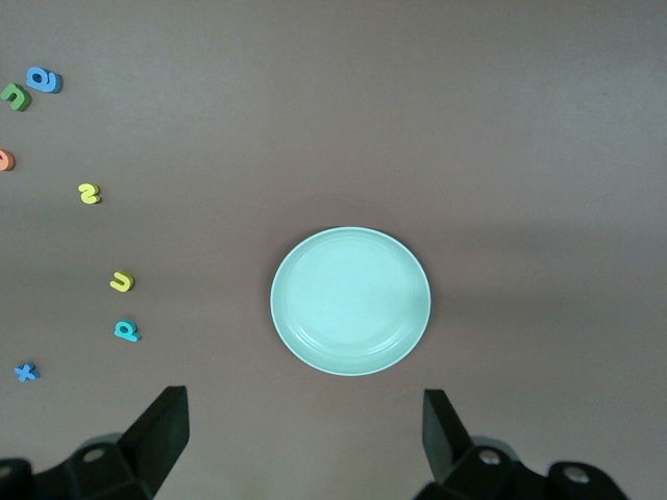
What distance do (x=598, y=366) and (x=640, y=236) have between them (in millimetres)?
178

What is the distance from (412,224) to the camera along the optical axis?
1.620 feet

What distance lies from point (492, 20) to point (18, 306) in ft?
2.280

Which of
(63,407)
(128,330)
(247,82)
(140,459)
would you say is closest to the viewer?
(140,459)

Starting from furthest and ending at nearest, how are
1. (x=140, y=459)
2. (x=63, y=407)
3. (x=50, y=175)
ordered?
(x=63, y=407) → (x=50, y=175) → (x=140, y=459)

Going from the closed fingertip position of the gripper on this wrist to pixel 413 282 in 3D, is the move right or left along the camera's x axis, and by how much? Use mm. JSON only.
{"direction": "right", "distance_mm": 107}

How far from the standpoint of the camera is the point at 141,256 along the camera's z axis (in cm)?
52.0

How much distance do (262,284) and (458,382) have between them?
0.296 meters

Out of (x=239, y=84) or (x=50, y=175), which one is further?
(x=50, y=175)

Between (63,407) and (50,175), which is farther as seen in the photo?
(63,407)

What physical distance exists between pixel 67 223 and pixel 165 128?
183 mm

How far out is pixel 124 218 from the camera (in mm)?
507

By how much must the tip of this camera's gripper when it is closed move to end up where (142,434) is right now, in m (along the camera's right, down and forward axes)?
(-0.045, -0.007, -0.048)

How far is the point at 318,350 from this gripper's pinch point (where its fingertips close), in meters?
0.375

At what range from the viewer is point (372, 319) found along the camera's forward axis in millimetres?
524

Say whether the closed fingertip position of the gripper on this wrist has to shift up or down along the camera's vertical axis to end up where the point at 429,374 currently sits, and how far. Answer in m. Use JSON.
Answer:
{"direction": "down", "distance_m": 0.107}

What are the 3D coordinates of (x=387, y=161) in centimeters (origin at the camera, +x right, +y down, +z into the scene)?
(6.0, -10.6, 47.6)

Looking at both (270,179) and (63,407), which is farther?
(63,407)

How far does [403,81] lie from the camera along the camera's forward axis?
45.2 centimetres

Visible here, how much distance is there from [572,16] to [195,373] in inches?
24.90

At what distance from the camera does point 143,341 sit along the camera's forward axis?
552mm

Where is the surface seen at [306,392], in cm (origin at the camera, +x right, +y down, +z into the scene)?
(-4.1, 19.6, 56.1)

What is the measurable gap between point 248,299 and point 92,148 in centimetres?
26.5

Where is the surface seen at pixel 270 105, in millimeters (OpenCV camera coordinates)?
(-76, -169, 465)

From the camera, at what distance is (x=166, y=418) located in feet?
0.426

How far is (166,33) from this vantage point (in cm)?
44.9

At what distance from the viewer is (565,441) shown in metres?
0.564
